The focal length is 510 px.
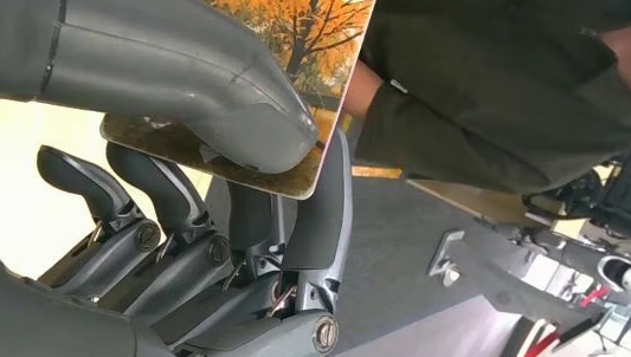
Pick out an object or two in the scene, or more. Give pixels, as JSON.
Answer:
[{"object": "card", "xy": [301, 17]}]

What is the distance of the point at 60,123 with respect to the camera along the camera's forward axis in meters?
0.43

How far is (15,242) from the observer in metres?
0.44

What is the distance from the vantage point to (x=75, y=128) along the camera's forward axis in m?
0.44

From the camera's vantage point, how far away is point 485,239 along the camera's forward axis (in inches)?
146.42

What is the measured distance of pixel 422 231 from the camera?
3.16 metres

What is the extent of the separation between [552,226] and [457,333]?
10.016 ft

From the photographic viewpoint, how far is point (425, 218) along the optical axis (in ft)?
10.27

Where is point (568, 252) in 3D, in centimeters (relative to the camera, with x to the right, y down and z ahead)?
(86.7, 25.5, 175.3)

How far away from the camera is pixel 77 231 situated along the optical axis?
48.4cm

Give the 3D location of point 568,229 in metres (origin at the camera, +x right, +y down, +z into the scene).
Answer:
(0.912, 0.188, 1.852)

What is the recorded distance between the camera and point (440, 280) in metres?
3.73
